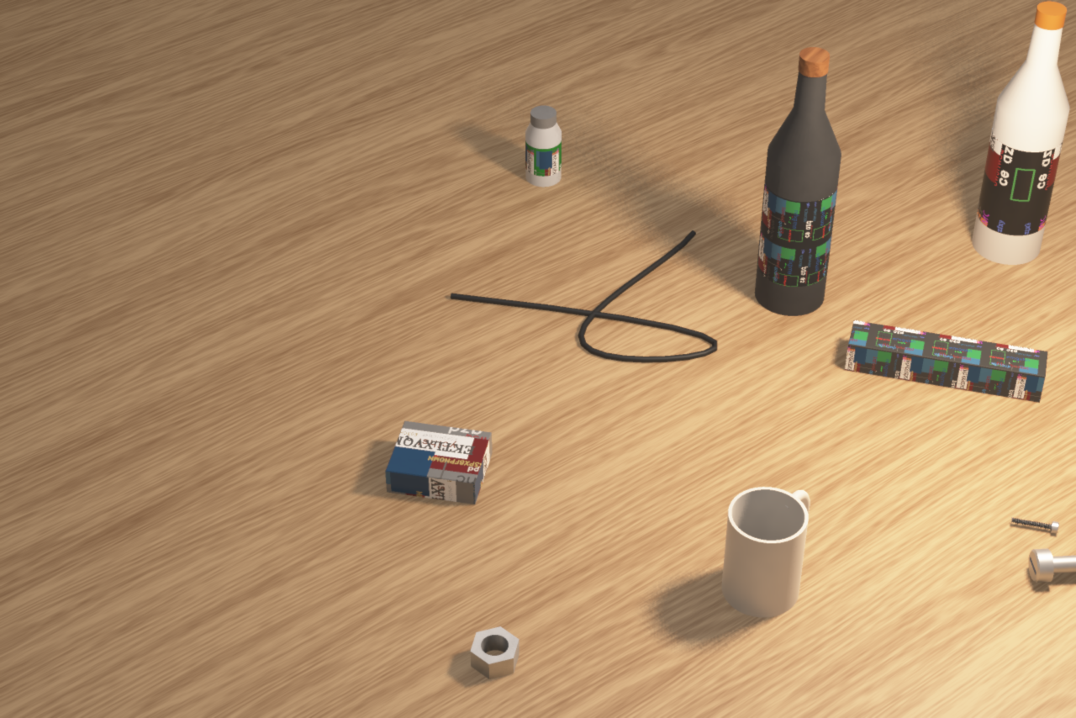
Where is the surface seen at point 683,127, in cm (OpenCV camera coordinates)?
(18.0, -28.6, 231.6)

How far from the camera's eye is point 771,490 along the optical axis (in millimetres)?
1683

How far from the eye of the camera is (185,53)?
2455 mm

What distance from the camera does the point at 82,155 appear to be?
7.448 feet

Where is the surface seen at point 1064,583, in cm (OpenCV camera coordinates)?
(48.3, 20.6, 172.3)

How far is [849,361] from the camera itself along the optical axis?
1.95m

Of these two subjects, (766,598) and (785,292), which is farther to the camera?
(785,292)

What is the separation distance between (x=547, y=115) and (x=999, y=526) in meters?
0.73

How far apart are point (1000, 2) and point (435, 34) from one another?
0.77 m

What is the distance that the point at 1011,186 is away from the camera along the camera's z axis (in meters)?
2.03

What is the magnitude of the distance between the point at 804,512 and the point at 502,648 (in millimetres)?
293

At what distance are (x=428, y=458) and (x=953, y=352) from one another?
1.813 ft

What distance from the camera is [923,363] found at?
6.314 ft

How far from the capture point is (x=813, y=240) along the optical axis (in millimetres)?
1965

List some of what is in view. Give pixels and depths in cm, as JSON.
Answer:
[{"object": "box", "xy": [946, 361], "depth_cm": 191.5}, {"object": "bottle", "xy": [543, 148], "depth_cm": 218.3}]

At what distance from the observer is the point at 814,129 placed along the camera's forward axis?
189.7 cm

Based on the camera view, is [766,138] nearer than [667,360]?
No

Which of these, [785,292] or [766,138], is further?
[766,138]
